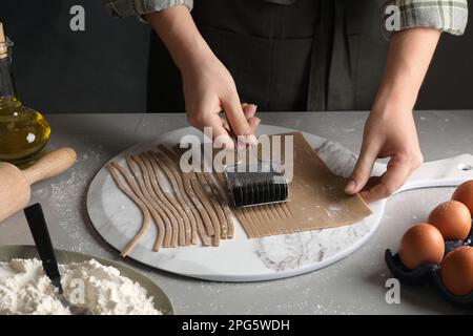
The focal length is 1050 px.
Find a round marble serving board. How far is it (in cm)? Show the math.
Position in the image: (234, 249)
Endpoints: (91, 222), (371, 232)
Size in pixels = sqrt((371 - 91)^2 + (232 - 222)^2) = 280 px
Real size: about 30.4 cm
Distance from the camera = focal length * real size / size in pixels = 1050 * 30.4 / 280 = 114.0 cm
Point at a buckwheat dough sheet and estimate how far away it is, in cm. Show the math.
Position in the image: (305, 200)
Endpoints: (241, 223), (346, 183)
Size in pixels = sqrt((346 - 241)^2 + (223 - 183)^2) = 112 px
Real size: about 12.9 cm
Distance from the camera = focal length * real size / size in pixels = 1050 * 12.9 / 112 = 120.9 cm
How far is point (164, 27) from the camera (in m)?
1.310
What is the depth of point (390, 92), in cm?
125.9
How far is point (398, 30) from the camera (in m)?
1.290
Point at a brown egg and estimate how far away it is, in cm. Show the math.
Position in the image: (422, 246)
Endpoints: (400, 260), (439, 232)
Size in pixels = sqrt((439 - 400)^2 + (260 - 232)^2) = 48 px
Real size: about 4.9 cm
Distance from the camera = focal length * real size / size in pixels = 1050 * 4.9 / 48 = 107.2 cm
